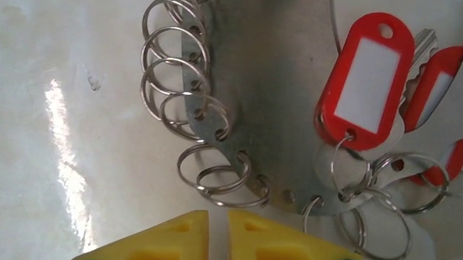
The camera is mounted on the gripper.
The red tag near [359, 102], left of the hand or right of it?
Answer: right
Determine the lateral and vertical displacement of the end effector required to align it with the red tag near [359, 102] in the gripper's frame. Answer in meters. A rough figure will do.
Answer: 0.04 right; 0.03 up
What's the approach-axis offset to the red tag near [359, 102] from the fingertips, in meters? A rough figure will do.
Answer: 0.02
